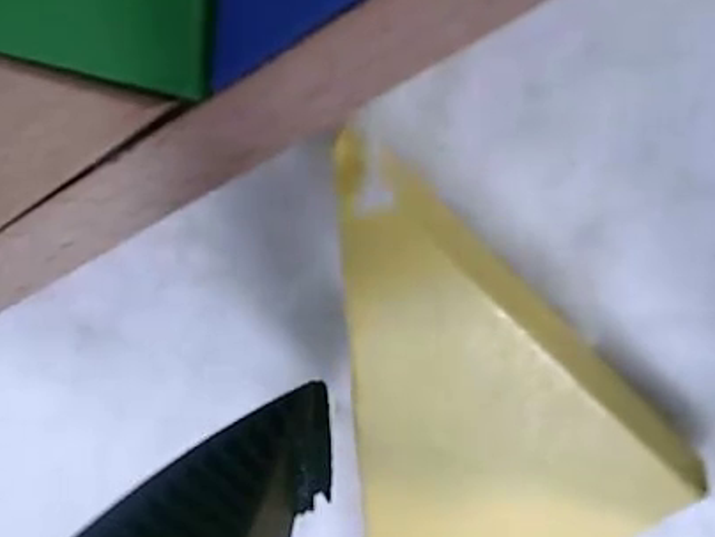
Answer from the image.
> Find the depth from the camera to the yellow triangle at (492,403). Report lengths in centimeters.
11.2 cm.
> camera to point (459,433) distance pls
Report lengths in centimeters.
11.6 cm.
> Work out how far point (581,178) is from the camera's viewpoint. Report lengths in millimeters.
100 mm.
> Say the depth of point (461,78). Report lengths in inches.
3.8 in.
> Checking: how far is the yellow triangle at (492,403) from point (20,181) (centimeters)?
7.3 cm.
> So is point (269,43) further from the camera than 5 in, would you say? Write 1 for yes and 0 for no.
0
